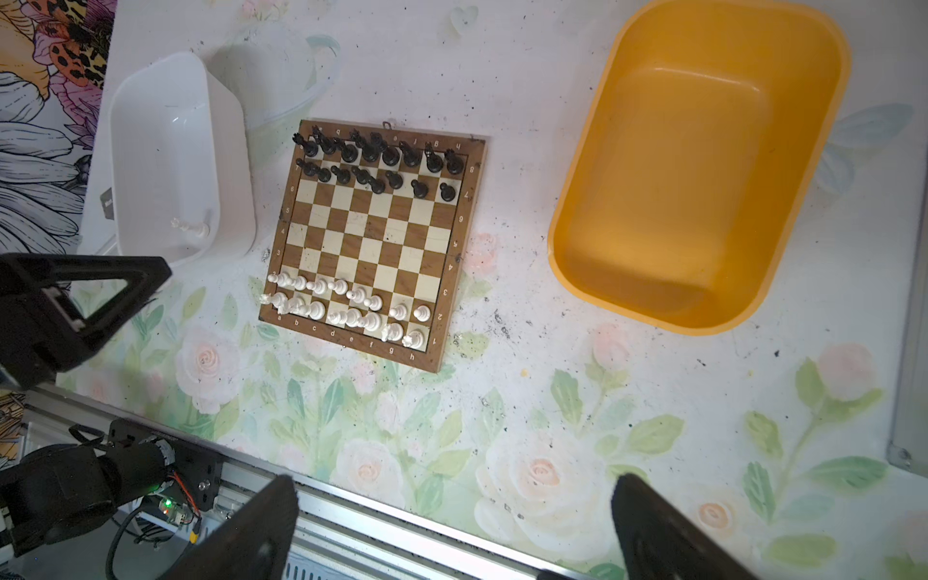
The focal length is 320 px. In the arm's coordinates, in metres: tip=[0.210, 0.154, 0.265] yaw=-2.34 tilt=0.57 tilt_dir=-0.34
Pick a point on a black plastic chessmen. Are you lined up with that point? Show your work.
Black plastic chessmen: at (420, 190)
Spot straight below the gripper: (515, 368)
Error right in the image ≈ -0.096 m
Error up in the image ≈ 0.180 m
Image right, in the arm's axes = (cos(yaw), sin(yaw)) = (cos(-2.34), sin(-2.34)) = (-0.696, -0.718)
Image up, in the arm's axes = (-sin(yaw), cos(yaw)) = (0.718, -0.696)
Move = error right × image right + error up × image up = -0.096 × (-0.696, -0.718) + 0.180 × (0.718, -0.696) = (0.196, -0.056) m
Target = tip + move = (0.210, 0.154) + (0.196, -0.056) = (0.406, 0.098) m
Distance to move = √(0.196² + (-0.056)²) = 0.204 m
Lined up (within 0.02 m)? 0.204 ≥ 0.02, so no
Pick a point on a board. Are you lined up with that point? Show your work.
Board: at (388, 240)
Spot straight below the gripper: (515, 368)
Error right in the image ≈ -0.139 m
Error up in the image ≈ 0.134 m
Image right, in the arm's axes = (cos(yaw), sin(yaw)) = (cos(-2.34), sin(-2.34)) = (-0.696, -0.718)
Image up, in the arm's axes = (-sin(yaw), cos(yaw)) = (0.718, -0.696)
Move = error right × image right + error up × image up = -0.139 × (-0.696, -0.718) + 0.134 × (0.718, -0.696) = (0.193, 0.007) m
Target = tip + move = (0.210, 0.154) + (0.193, 0.007) = (0.403, 0.161) m
Distance to move = √(0.193² + 0.007²) = 0.193 m
Lined up (within 0.02 m)? 0.193 ≥ 0.02, so no
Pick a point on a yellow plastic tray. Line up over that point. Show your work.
Yellow plastic tray: at (720, 91)
Spot straight below the gripper: (515, 368)
Error right in the image ≈ 0.193 m
Error up in the image ≈ 0.247 m
Image right, in the arm's axes = (cos(yaw), sin(yaw)) = (cos(-2.34), sin(-2.34)) = (-0.696, -0.718)
Image up, in the arm's axes = (-sin(yaw), cos(yaw)) = (0.718, -0.696)
Move = error right × image right + error up × image up = 0.193 × (-0.696, -0.718) + 0.247 × (0.718, -0.696) = (0.043, -0.310) m
Target = tip + move = (0.210, 0.154) + (0.043, -0.310) = (0.253, -0.156) m
Distance to move = √(0.043² + (-0.310)²) = 0.313 m
Lined up before the move (within 0.02 m)? 0.313 ≥ 0.02, so no
